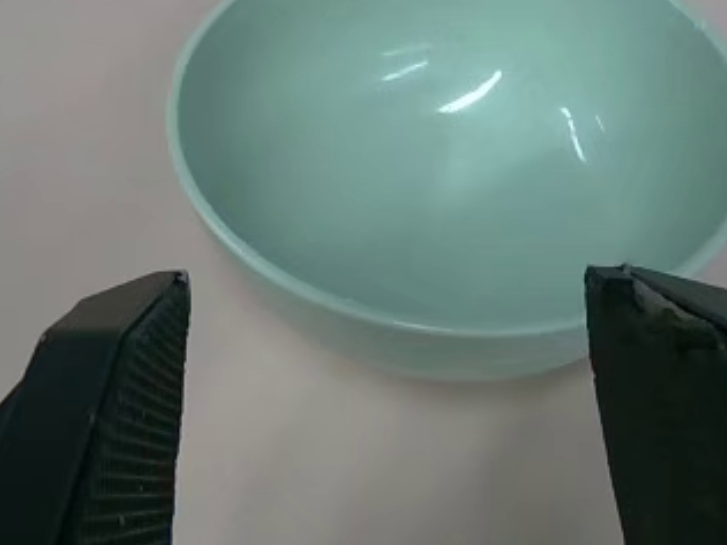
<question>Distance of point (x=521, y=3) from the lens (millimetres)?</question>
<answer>Approximately 261 millimetres.</answer>
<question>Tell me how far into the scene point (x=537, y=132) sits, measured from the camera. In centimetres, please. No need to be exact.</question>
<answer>26 centimetres or so.</answer>
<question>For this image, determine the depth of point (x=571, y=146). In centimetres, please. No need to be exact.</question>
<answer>Maybe 26 centimetres.</answer>
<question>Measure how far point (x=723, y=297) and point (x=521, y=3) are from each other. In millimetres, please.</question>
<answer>Close to 196 millimetres.</answer>
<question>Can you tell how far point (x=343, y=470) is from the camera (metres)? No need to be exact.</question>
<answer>Roughly 0.20 metres from the viewpoint.</answer>
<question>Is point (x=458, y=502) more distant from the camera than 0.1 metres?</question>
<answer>yes</answer>
